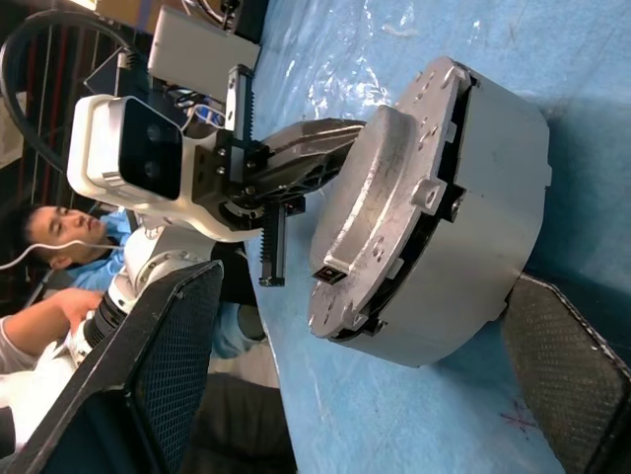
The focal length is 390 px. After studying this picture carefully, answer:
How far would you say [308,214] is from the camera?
260 millimetres

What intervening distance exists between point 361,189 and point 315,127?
0.084m

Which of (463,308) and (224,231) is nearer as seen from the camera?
(463,308)

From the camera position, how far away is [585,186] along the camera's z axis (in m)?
0.096

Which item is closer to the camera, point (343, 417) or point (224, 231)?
point (343, 417)

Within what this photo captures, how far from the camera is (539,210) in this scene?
0.083 meters

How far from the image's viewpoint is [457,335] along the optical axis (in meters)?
0.092

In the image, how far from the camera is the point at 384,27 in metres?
0.226

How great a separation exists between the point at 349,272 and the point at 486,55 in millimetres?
99

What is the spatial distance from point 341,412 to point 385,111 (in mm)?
129

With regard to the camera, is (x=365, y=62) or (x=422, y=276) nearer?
(x=422, y=276)

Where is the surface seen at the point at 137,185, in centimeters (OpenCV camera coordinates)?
(-7.6, -2.3, 17.0)

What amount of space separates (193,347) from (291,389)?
0.155 metres

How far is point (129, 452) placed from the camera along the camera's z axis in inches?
2.37

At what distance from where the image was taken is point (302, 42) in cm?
38.6

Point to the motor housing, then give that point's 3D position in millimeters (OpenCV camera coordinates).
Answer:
(494,206), at (39, -7, 82)

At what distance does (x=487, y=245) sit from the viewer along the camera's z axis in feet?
0.276

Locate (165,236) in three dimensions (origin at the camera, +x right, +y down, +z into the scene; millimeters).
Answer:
(-103, -1, 276)
